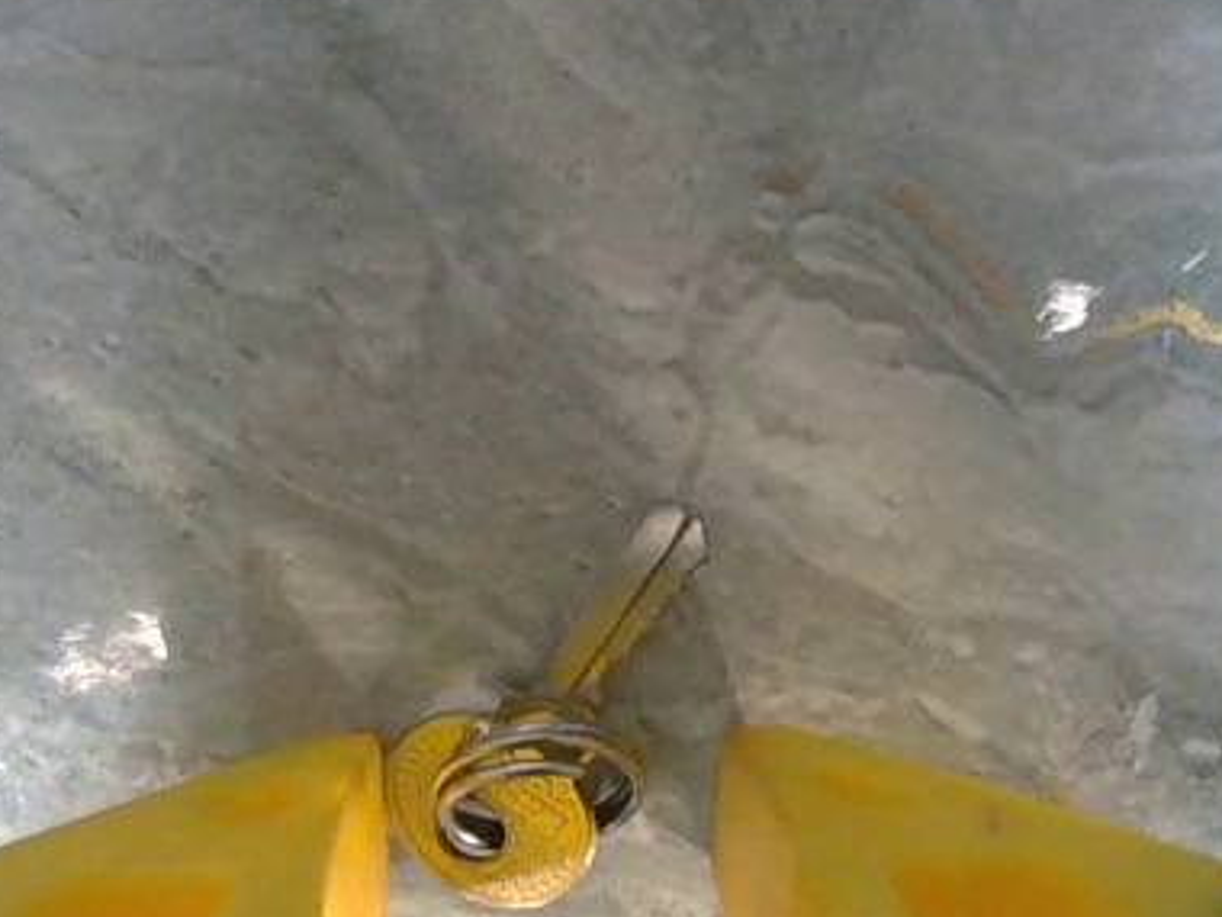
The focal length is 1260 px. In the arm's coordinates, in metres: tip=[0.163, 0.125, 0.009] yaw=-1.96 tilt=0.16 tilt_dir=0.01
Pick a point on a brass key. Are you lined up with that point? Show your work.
Brass key: pixel (551, 738)
Where the gripper would land: (563, 787)
Offset right in the picture ≈ -0.001 m
Offset up in the picture ≈ 0.008 m
Picture right, in the arm's axes = (cos(yaw), sin(yaw)) = (cos(-1.96), sin(-1.96)) = (-0.379, -0.925)
Picture up, in the arm's axes = (-sin(yaw), cos(yaw)) = (0.925, -0.379)
Move = offset right × picture right + offset up × picture up = -0.001 × (-0.379, -0.925) + 0.008 × (0.925, -0.379) = (0.008, -0.002) m
New position = tip + move = (0.163, 0.125) + (0.008, -0.002) = (0.171, 0.123) m
Length of the move = √(0.008² + (-0.002)²) = 0.008 m
Lined up (within 0.02 m)? 0.008 < 0.02, so yes
